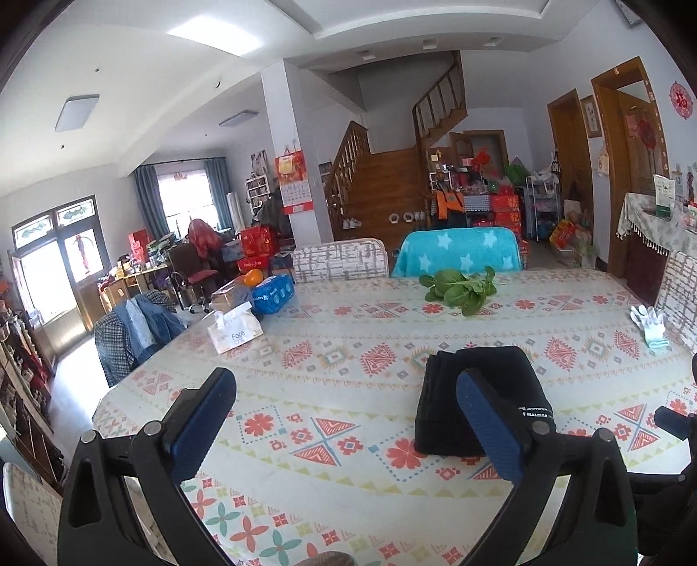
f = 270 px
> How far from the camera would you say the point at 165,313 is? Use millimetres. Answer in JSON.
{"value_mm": 992}
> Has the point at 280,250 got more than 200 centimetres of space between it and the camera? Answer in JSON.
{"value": true}
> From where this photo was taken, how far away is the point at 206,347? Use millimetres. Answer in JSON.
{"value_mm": 679}
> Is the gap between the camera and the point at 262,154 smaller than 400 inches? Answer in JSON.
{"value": true}
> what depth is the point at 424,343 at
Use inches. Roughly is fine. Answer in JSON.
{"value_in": 21}
